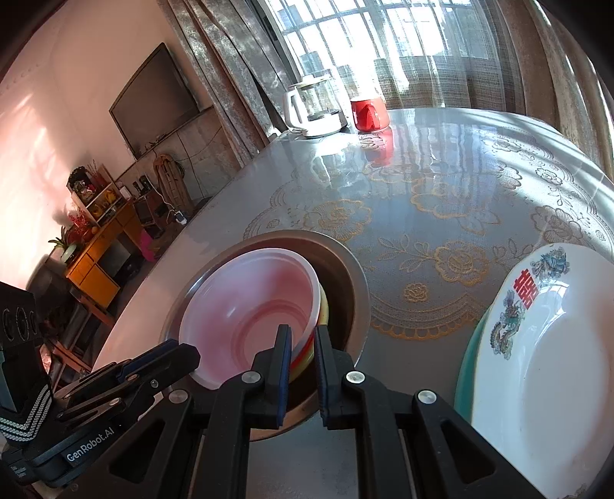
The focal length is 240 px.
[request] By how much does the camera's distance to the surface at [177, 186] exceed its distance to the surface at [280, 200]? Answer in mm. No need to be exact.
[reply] around 1229 millimetres
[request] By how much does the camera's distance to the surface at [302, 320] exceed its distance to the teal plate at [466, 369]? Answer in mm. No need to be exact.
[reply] around 71 millimetres
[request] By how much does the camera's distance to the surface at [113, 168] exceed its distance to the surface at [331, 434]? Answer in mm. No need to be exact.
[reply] around 1701 millimetres
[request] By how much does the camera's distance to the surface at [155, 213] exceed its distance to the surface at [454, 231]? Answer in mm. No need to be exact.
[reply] around 1630 millimetres
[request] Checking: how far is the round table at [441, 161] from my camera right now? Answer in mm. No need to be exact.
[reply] around 308 millimetres
